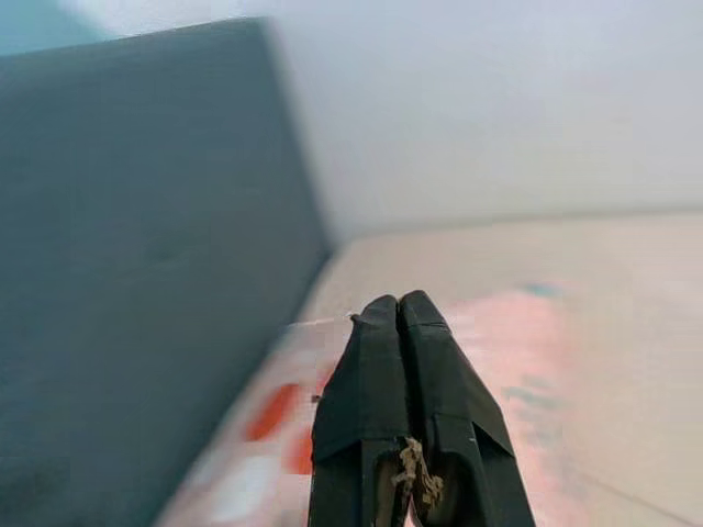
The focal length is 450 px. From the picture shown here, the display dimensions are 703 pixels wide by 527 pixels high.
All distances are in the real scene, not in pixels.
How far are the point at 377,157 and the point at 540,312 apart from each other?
41.0 centimetres

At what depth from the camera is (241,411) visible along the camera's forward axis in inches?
18.19

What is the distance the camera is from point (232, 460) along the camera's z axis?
0.39 metres

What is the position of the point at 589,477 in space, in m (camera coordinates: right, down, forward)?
(0.228, 0.207, 0.427)

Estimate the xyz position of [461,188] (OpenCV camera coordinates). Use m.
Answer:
(0.195, -0.125, 0.784)

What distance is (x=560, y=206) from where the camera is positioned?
0.78 meters

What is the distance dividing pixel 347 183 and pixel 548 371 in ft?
1.61

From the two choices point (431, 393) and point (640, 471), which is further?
point (640, 471)

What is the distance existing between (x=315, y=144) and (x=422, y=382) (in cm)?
76.0

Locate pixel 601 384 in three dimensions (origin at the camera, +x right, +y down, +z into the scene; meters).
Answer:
(0.283, 0.141, 0.504)

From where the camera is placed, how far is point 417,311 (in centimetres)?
9.1

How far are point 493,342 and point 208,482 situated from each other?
288 millimetres

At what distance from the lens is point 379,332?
0.08 metres

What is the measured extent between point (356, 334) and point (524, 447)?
33.8 centimetres

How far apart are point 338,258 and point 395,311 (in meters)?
0.76

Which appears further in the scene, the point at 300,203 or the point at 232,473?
the point at 300,203

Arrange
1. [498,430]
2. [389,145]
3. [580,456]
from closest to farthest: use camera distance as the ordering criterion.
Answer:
[498,430]
[580,456]
[389,145]

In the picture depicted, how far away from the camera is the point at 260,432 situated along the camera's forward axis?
40.5 centimetres

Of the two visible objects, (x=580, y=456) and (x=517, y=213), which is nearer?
(x=580, y=456)

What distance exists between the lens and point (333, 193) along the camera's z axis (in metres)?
0.83

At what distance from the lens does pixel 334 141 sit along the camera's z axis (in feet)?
2.58

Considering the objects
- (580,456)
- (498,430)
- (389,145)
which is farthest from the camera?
(389,145)

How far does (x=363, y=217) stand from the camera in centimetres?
84.2
